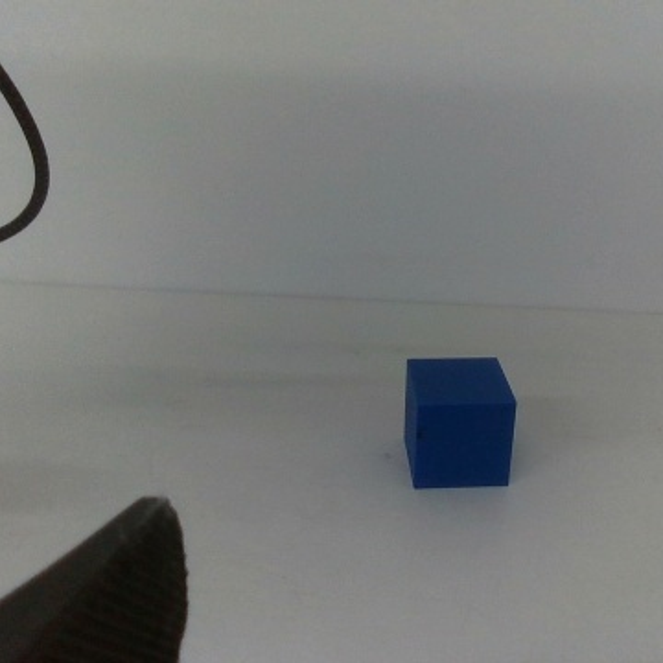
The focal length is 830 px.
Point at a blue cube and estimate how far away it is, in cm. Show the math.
Position in the image: (461, 422)
Edge pixels: (461, 358), (461, 487)
Size in the image = 487 - 358 = 129 px
Physical size ~ 6.9 cm
Depth = focal length * physical size / size in the image = 830 * 6.9 / 129 = 44.4 cm
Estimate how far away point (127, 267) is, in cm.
67.3
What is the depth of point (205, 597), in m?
0.35
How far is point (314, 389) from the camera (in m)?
0.53
